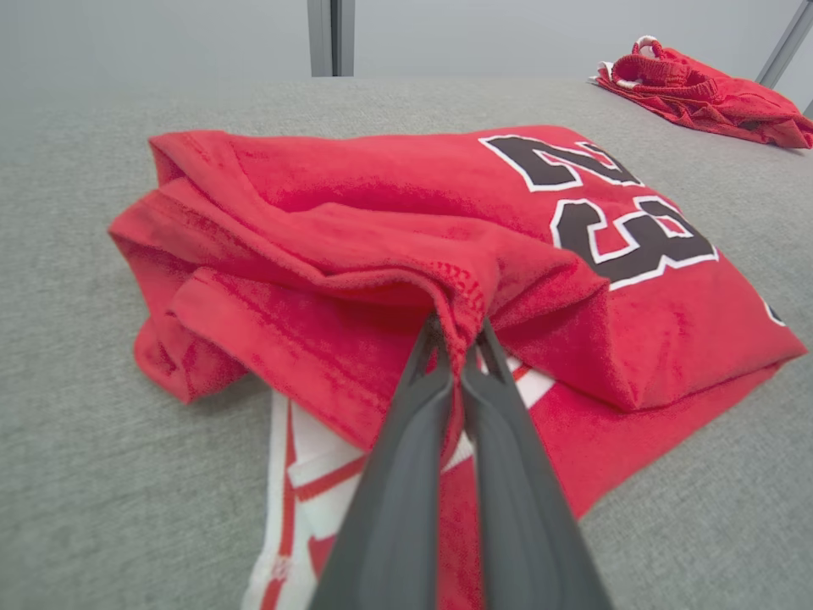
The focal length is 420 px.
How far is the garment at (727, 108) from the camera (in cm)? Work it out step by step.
Real size ≈ 20.6 cm
Edge pixels: (617, 60), (812, 145)
Apparent size = sqrt((812 - 617)^2 + (145 - 60)^2) = 213 px
Depth = focal length * real size / apparent size = 420 * 20.6 / 213 = 40.6 cm
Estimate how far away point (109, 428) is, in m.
0.116
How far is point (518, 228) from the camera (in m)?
0.157
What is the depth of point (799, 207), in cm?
30.8
